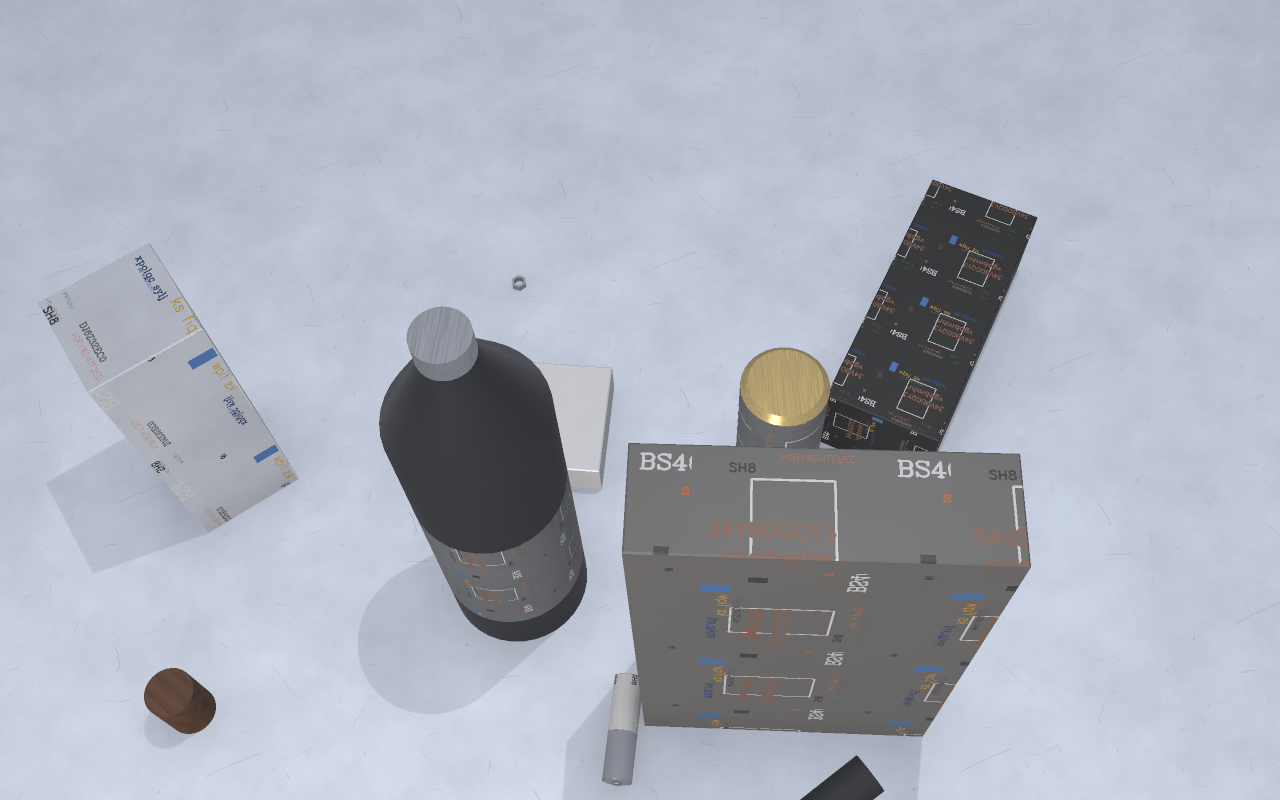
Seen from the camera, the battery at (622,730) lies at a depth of 79.4 cm.
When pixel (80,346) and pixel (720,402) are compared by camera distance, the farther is pixel (720,402).
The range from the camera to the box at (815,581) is 57.2 cm.
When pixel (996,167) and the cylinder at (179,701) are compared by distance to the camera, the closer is the cylinder at (179,701).
